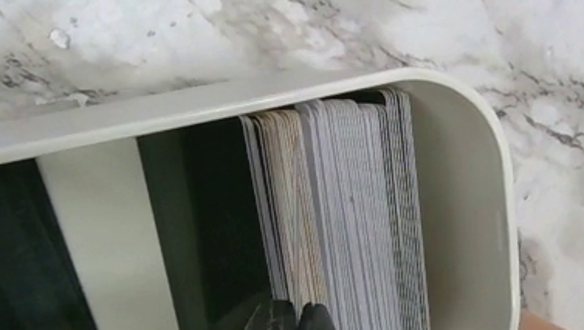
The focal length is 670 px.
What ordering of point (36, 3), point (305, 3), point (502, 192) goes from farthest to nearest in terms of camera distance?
point (305, 3) → point (36, 3) → point (502, 192)

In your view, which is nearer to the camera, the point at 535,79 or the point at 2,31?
the point at 2,31

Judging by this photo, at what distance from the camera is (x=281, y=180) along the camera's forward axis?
18.2 centimetres

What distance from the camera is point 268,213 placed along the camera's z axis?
18.6cm

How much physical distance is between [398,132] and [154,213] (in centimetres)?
8.8

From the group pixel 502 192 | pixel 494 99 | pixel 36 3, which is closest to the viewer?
pixel 502 192

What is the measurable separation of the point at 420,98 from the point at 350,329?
0.227ft

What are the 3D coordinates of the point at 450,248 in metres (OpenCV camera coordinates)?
(0.049, 0.026, 0.205)

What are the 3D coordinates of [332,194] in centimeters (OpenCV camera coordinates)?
(1.1, 0.8, 18.4)

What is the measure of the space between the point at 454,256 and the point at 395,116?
50mm

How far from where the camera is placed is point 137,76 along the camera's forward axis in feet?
0.726

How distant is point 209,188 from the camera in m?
0.202

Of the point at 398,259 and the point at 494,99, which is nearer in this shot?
the point at 398,259

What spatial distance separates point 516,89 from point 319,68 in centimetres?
8.7

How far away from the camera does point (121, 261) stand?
225mm

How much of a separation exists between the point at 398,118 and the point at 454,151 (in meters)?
0.021

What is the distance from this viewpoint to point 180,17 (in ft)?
0.733

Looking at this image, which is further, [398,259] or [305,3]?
[305,3]

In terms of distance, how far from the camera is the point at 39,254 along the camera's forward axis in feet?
0.707

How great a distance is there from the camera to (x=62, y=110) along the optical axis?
21.5cm

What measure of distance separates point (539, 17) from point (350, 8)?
84 millimetres

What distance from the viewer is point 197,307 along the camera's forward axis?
0.222 meters

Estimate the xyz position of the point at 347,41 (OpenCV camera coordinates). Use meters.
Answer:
(0.020, -0.044, 0.245)
